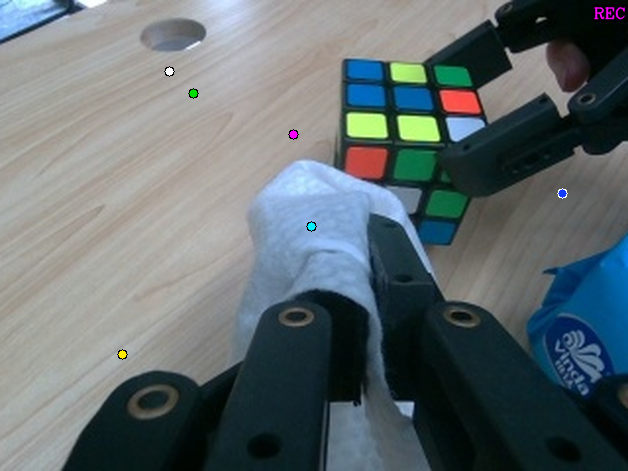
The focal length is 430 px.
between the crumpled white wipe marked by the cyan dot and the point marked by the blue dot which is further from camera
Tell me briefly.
The point marked by the blue dot is more distant.
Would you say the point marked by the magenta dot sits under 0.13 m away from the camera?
No.
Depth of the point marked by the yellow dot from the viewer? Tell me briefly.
0.176 m or so.
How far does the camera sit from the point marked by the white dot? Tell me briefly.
It's roughly 0.296 m from the lens.
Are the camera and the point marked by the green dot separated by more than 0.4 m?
No.
